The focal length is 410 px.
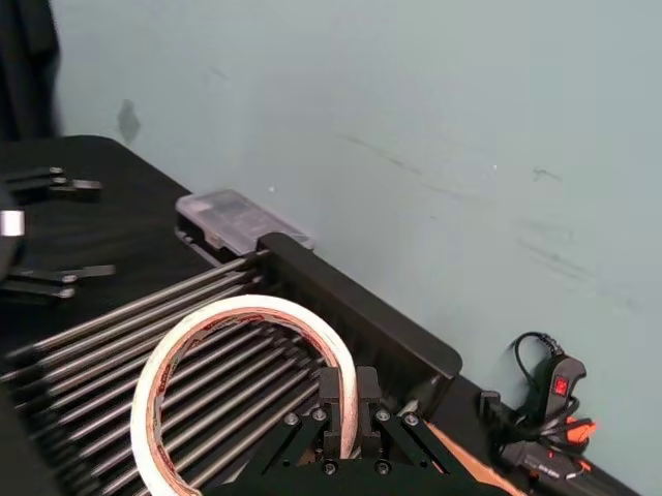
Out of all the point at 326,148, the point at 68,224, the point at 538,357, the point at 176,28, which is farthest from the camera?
the point at 176,28

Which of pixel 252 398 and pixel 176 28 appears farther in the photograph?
pixel 176 28

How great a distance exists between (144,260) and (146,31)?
359 millimetres

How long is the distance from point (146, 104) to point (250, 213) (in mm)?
302

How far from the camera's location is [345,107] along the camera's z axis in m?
0.409

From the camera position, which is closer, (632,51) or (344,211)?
(632,51)

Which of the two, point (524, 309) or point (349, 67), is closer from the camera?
point (524, 309)

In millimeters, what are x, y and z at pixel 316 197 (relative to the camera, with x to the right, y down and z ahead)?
(-21, -65, 470)

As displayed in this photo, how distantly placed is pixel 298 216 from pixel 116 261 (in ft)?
0.699

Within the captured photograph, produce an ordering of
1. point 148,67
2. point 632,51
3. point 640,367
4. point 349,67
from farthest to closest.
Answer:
point 148,67, point 349,67, point 640,367, point 632,51

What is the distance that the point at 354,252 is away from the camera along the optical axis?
459 mm

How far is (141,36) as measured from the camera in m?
0.599

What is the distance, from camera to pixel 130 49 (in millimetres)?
626

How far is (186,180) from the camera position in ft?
2.079

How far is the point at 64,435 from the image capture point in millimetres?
277

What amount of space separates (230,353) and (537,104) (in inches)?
12.78

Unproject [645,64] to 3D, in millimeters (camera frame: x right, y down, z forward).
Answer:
(197, -120, 255)

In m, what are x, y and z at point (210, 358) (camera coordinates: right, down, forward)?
(-0.107, 0.090, 0.353)

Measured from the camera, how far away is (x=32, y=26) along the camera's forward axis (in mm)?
771

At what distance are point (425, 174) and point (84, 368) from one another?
1.053 ft

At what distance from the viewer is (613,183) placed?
28.4 cm

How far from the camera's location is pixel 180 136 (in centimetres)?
60.9

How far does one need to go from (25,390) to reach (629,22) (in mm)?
455
